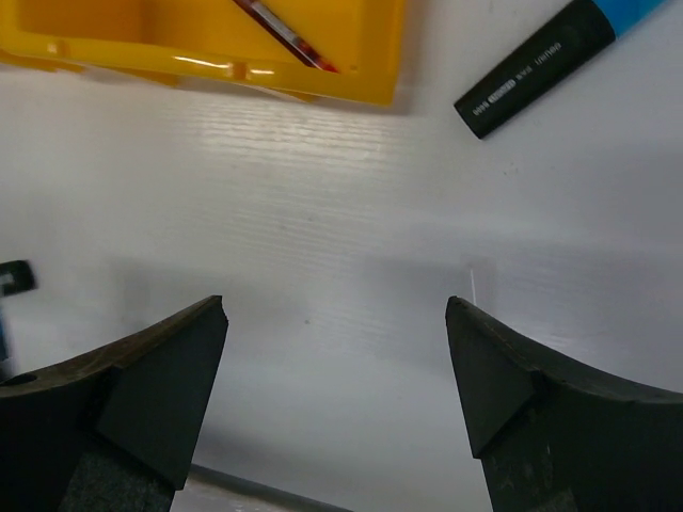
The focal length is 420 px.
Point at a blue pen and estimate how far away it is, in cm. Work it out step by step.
Location: (587, 26)
Opposite edges: (541, 29), (572, 70)
Span in the image = √((572 − 541)² + (70 − 29)²) = 51 px
Actual span ≈ 2.5 cm
Distance from the camera = focal length × actual span ÷ span in the image = 420 × 2.5 ÷ 51 = 20.6 cm
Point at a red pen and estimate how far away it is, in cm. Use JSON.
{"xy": [304, 52], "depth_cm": 22.8}
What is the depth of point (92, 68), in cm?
27.3
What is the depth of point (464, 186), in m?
0.231
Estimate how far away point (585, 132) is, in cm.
21.1
